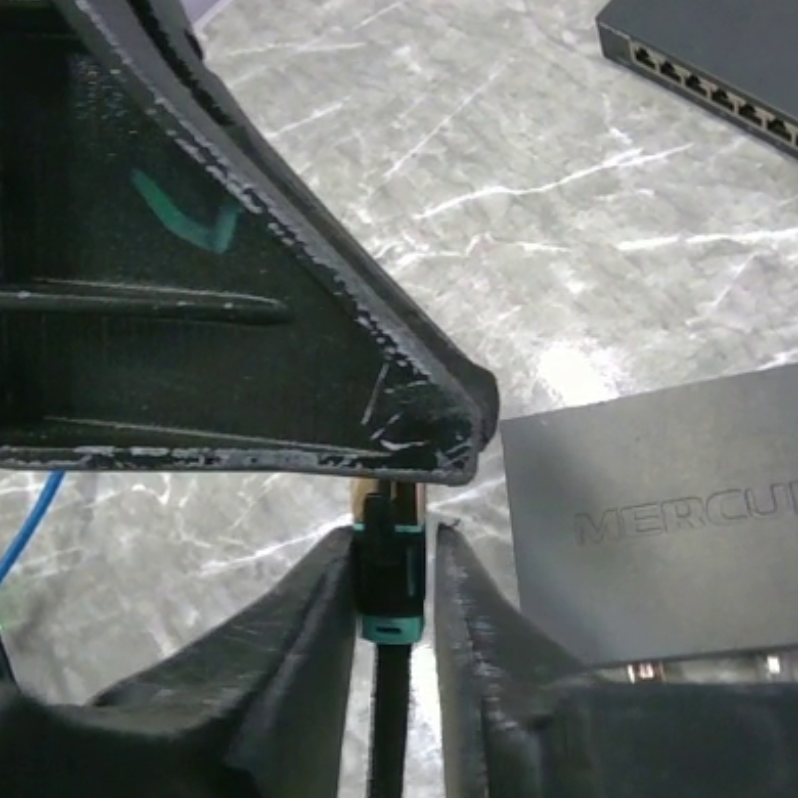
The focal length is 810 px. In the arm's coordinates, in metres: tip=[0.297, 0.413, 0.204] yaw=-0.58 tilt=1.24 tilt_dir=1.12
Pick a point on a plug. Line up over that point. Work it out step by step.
Plug: pixel (389, 578)
Going straight down, the gripper lands at: (393, 547)
Gap right in the image: about 0.004 m
Gap up in the image: about -0.008 m
Image right, in the arm's axes = (cos(yaw), sin(yaw)) = (cos(-0.58), sin(-0.58)) = (0.836, -0.548)
Image up, in the arm's axes = (-sin(yaw), cos(yaw)) = (0.548, 0.836)
Move = gap right * image right + gap up * image up = 0.004 * (0.836, -0.548) + (-0.008) * (0.548, 0.836) = (-0.001, -0.009) m
Goal = tip + move = (0.297, 0.413) + (-0.001, -0.009) = (0.296, 0.404) m
Distance to move = sqrt((-0.001)^2 + (-0.009)^2) = 0.009 m
Lined up already (within 0.02 m)? 0.009 < 0.02, so yes
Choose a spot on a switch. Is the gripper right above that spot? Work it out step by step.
Switch: pixel (756, 502)
Going straight down, the gripper lands at: (393, 547)
Gap right in the image: about 0.069 m
Gap up in the image: about 0.045 m
Image right, in the arm's axes = (cos(yaw), sin(yaw)) = (cos(-0.58), sin(-0.58)) = (0.836, -0.548)
Image up, in the arm's axes = (-sin(yaw), cos(yaw)) = (0.548, 0.836)
Move = gap right * image right + gap up * image up = 0.069 * (0.836, -0.548) + 0.045 * (0.548, 0.836) = (0.082, 0.000) m
Goal = tip + move = (0.297, 0.413) + (0.082, 0.000) = (0.379, 0.413) m
Distance to move = sqrt(0.082^2 + 0.000^2) = 0.082 m
Lined up (within 0.02 m)? 0.082 >= 0.02, so no
